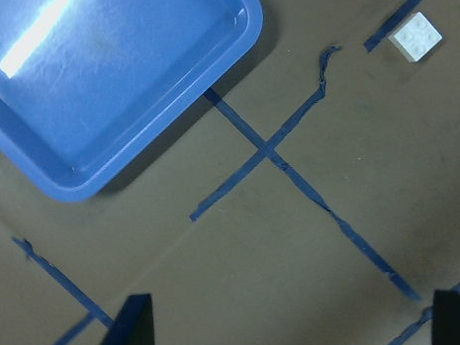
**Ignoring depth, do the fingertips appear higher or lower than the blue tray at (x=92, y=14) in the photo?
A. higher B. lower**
B. lower

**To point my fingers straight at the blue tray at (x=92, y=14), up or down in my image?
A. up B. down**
A. up

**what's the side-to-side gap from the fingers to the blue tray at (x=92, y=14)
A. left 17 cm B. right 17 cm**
A. left 17 cm

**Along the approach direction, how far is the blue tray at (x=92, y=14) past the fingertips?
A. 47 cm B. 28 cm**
B. 28 cm

